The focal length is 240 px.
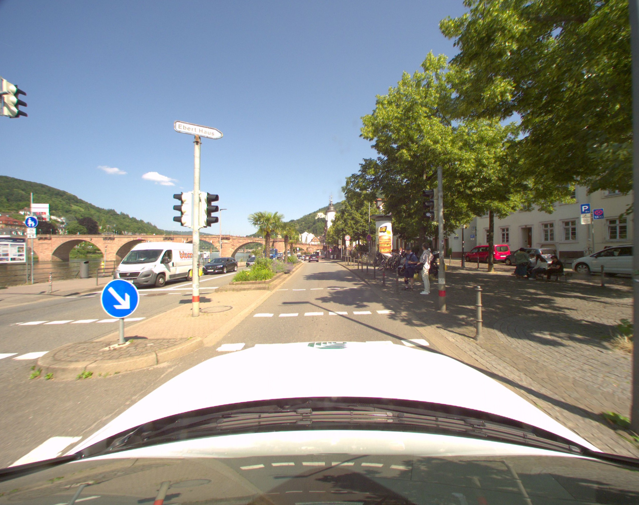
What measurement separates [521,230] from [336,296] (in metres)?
27.2

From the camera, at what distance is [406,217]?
11.6 metres

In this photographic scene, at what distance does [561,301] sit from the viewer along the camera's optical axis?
651 centimetres

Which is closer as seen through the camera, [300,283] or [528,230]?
[300,283]

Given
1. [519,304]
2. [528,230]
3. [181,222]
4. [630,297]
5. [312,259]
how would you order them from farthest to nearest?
[312,259] > [528,230] > [519,304] > [181,222] > [630,297]

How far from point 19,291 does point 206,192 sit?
1200 cm

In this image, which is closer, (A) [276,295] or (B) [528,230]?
(A) [276,295]

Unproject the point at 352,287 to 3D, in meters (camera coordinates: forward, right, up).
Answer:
(10.15, 1.20, -1.51)

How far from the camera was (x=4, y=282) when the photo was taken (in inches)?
456

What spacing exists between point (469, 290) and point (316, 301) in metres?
5.49

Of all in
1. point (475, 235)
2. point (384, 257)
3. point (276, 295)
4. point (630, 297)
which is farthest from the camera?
point (475, 235)

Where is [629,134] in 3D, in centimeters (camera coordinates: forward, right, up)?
(195, 249, 94)

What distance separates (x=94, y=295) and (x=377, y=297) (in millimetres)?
11813

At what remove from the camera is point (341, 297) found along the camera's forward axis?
8.01m

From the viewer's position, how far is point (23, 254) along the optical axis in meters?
12.3

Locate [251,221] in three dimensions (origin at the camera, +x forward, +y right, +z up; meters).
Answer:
(15.53, -4.68, 1.89)

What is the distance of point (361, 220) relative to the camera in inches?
1386

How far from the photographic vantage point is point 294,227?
930 inches

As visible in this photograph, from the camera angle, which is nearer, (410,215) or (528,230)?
(410,215)

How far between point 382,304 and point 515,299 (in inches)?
151

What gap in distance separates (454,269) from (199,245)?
15.5 m

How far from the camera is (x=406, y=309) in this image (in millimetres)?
6153

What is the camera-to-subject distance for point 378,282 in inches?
422
